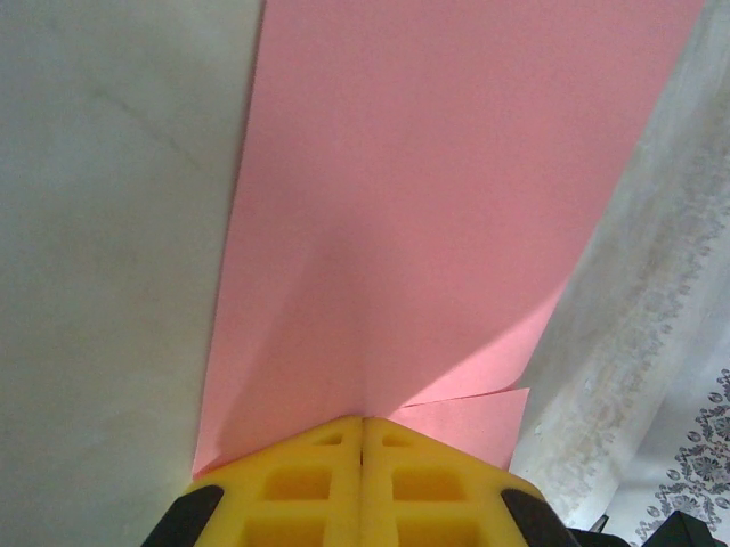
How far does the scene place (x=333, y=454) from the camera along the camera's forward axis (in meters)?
0.074

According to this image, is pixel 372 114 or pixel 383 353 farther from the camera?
pixel 383 353

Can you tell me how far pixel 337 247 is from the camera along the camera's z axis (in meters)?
0.071

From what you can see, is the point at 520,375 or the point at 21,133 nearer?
the point at 21,133

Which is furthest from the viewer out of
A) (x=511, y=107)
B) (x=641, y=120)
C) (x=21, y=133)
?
(x=641, y=120)

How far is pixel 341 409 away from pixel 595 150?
95 millimetres

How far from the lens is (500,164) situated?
0.092m

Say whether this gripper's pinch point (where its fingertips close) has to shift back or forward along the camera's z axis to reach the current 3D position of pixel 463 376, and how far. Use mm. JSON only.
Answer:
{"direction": "forward", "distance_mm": 22}

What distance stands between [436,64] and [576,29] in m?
0.044

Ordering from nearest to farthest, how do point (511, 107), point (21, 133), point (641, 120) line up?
point (21, 133) → point (511, 107) → point (641, 120)

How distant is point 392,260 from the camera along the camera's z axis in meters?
0.081

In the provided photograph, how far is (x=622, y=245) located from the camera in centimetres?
17.8

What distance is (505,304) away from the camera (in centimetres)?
11.7

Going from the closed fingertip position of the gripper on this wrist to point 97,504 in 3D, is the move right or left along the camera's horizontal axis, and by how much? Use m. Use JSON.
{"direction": "left", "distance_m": 0.035}

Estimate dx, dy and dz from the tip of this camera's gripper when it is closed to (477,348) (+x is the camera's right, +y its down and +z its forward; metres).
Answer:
(0.030, -0.016, 0.022)

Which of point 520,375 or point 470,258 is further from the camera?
point 520,375

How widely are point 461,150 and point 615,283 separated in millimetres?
146

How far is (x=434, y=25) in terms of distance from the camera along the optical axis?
0.067 m

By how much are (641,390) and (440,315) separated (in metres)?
0.374

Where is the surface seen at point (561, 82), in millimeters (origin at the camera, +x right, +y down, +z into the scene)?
(44, -42, 96)

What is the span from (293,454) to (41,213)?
0.167ft

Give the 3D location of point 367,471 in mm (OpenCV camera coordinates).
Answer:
(2, 30, 69)

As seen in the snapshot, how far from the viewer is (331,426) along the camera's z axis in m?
0.084

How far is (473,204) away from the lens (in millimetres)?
91

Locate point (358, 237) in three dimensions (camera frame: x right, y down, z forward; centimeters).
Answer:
(0.0, -0.6, 7.3)

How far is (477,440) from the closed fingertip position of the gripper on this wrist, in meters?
0.055

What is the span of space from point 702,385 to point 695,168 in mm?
520
